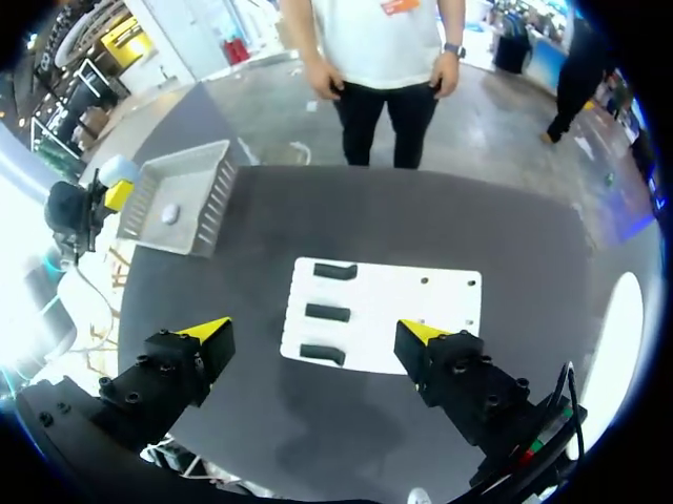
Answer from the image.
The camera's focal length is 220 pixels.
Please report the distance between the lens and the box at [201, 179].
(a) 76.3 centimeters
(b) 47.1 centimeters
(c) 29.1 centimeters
b
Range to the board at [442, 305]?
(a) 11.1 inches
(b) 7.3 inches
a
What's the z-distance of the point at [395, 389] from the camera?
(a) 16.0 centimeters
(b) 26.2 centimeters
b
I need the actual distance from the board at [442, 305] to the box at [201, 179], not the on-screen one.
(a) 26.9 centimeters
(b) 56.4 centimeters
b
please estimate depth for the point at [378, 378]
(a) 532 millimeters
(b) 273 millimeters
b
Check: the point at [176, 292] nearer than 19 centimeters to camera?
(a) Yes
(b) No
b
